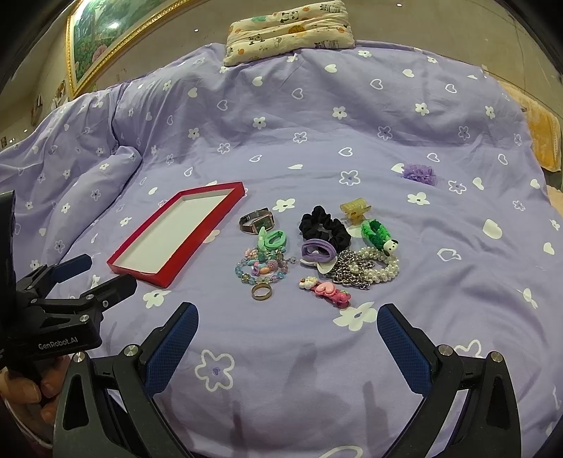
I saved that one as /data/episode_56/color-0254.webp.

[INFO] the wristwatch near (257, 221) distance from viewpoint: 34.7 centimetres
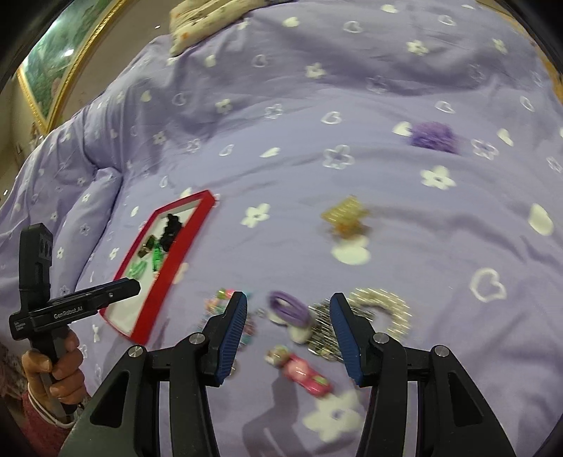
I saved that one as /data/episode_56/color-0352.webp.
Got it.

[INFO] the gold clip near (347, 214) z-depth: 20.5 centimetres
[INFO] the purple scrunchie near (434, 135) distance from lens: 21.9 centimetres
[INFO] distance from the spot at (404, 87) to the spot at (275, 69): 30.2 centimetres
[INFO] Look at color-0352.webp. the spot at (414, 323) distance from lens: 13.7 centimetres
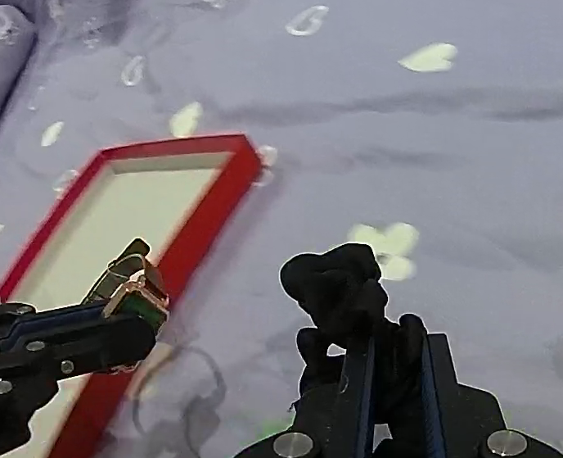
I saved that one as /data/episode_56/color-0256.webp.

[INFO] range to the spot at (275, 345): 24.4 centimetres
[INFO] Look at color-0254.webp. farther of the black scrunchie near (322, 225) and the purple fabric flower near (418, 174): the purple fabric flower
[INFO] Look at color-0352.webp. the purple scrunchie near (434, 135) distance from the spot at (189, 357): 34.0 centimetres
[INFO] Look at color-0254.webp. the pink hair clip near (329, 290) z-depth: 21.7 centimetres
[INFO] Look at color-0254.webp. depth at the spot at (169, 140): 67.5 centimetres
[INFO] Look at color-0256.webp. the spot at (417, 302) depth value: 21.9 centimetres
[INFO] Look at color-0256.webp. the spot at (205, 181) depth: 37.9 centimetres
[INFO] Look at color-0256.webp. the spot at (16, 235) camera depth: 49.8 centimetres
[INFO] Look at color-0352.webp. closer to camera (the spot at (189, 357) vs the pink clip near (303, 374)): the spot at (189, 357)
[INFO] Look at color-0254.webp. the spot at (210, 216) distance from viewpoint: 37.4 centimetres
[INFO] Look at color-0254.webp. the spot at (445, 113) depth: 40.1 centimetres
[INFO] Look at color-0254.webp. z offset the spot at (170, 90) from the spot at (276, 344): 38.5 centimetres
